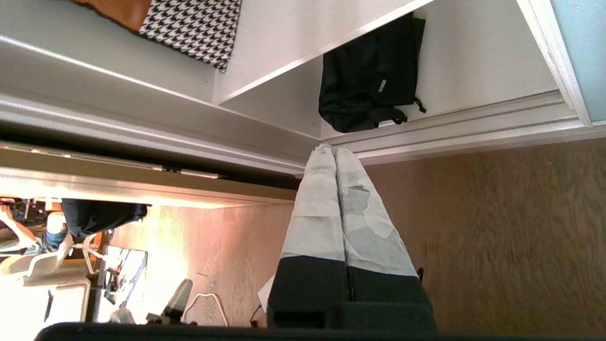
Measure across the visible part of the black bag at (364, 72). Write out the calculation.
Real size: about 31.2 cm
Edge pixels: (323, 73), (417, 72)
Size in pixels = sqrt((417 - 323)^2 + (73 - 72)^2) = 94 px
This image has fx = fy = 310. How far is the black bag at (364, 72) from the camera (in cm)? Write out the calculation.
Depth = focal length * real size / size in pixels = 310 * 31.2 / 94 = 102.9 cm
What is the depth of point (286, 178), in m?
1.301
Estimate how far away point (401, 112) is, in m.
0.920
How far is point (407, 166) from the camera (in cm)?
99.8
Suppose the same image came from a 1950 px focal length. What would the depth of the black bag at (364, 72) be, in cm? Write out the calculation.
Depth = focal length * real size / size in pixels = 1950 * 31.2 / 94 = 647.2 cm
